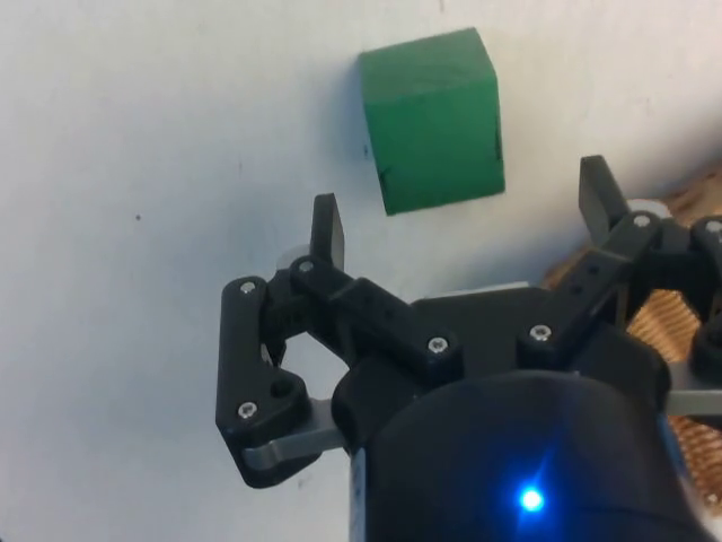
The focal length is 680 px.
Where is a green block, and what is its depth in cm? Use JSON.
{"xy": [430, 89], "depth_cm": 24.8}
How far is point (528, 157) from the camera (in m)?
0.320
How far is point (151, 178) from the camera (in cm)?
31.9
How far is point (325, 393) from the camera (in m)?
0.412
